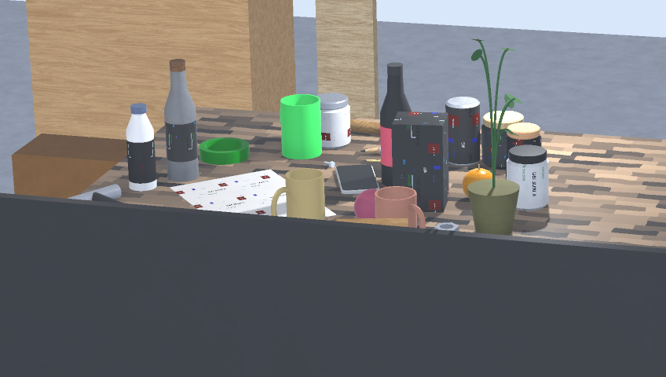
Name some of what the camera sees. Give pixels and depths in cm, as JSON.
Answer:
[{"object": "bottle", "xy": [140, 150], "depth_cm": 438.6}, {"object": "phone", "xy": [356, 178], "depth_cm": 442.1}]

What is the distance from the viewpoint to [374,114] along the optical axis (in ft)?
24.655

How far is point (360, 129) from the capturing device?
184.94 inches

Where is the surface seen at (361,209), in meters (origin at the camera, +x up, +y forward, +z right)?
(-0.037, 4.166, 0.051)

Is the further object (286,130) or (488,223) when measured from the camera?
(286,130)

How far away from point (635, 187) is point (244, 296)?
87.8 cm

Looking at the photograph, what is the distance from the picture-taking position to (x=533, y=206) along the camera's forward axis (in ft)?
13.917

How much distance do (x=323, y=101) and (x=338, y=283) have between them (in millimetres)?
847

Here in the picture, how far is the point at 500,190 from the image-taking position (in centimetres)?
411.0

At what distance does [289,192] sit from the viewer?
411.7cm

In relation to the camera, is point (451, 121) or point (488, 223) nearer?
point (488, 223)

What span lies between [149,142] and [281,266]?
65.0 centimetres

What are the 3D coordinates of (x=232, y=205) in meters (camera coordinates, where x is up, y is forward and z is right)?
(-0.031, 4.322, -0.187)

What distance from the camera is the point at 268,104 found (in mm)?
7501

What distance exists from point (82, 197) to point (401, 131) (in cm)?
60.8

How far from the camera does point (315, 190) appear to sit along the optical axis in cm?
410.6

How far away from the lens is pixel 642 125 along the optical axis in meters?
7.747

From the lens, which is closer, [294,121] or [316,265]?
[316,265]
